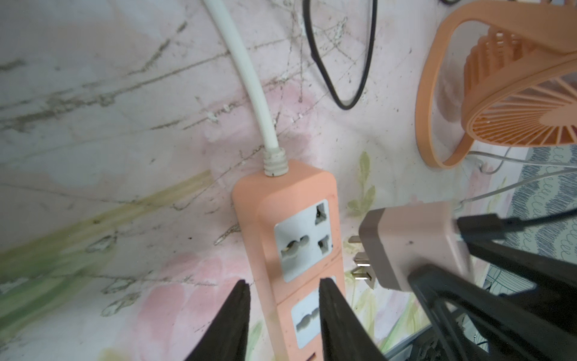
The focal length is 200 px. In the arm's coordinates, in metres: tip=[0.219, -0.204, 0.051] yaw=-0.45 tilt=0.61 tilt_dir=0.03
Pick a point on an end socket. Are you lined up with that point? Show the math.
End socket: at (303, 240)
Spot straight below the gripper: (277, 281)
Offset right in the image ≈ 0.018 m
Offset up in the image ≈ 0.015 m
Image right, in the arm's axes = (cos(yaw), sin(yaw)) = (cos(-0.45), sin(-0.45)) = (0.900, -0.435)
Image up, in the arm's axes = (-sin(yaw), cos(yaw)) = (0.435, 0.900)
Move = offset right × image right + offset up × image up = 0.018 × (0.900, -0.435) + 0.015 × (0.435, 0.900) = (0.023, 0.006) m
Goal = tip + move = (0.219, -0.204) + (0.023, 0.006) = (0.242, -0.198) m
Length of the move = √(0.023² + 0.006²) = 0.024 m
Lined up (within 0.02 m)? 0.024 ≥ 0.02, so no
